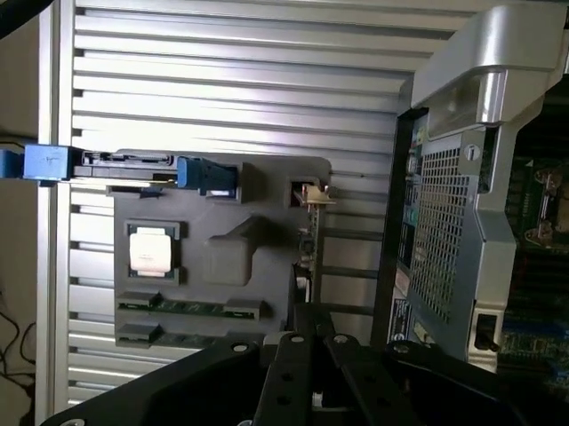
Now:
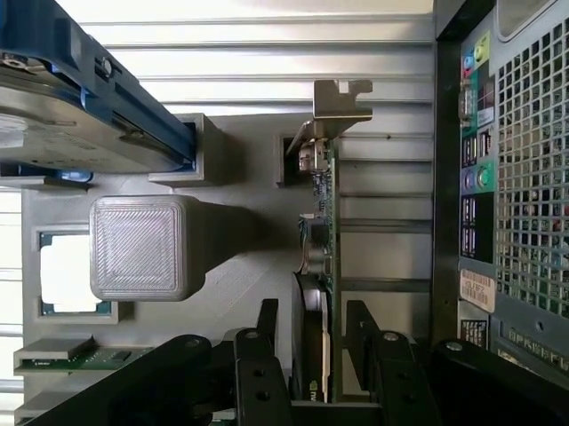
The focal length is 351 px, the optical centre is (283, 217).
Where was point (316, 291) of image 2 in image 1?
[304, 278]
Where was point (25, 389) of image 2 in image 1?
[117, 321]
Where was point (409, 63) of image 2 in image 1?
[380, 126]
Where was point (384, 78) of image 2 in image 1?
[362, 135]
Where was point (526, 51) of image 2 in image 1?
[437, 153]
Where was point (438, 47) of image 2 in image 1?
[398, 122]
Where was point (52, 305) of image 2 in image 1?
[136, 271]
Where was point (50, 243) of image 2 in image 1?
[135, 232]
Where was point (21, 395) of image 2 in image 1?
[112, 325]
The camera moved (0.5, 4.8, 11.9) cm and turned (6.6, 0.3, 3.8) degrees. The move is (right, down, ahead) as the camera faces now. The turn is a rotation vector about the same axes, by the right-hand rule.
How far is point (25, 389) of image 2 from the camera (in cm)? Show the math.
Match in image 1: (117, 321)
Lens distortion: small
Corrected for the turn = (117, 321) rotated by (-6.6, -0.3, -3.8) degrees = (116, 379)
Shift in x = 116 - 25 = 91 px
Pixels from centre = 116 - 283 = -167 px
Depth = (focal length × move right - pixels from centre × move ahead) / shift = (351 × 0.5 - (-167) × 11.9) / 91 = (175.5 - (-1987.3)) / 91 = 2162.8 / 91 = 23.8 cm
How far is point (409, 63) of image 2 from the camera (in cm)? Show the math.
Match in image 1: (380, 126)
Lens distortion: small
Corrected for the turn = (380, 126) rotated by (-6.6, -0.3, -3.8) degrees = (371, 162)
Shift in y = 162 - 63 = 99 px
Pixels from centre = 162 - 217 = -55 px
Depth = (focal length × move down - pixels from centre × move ahead) / shift = (351 × 4.8 - (-55) × 11.9) / 99 = (1684.8 - (-654.5)) / 99 = 2339.3 / 99 = 23.6 cm
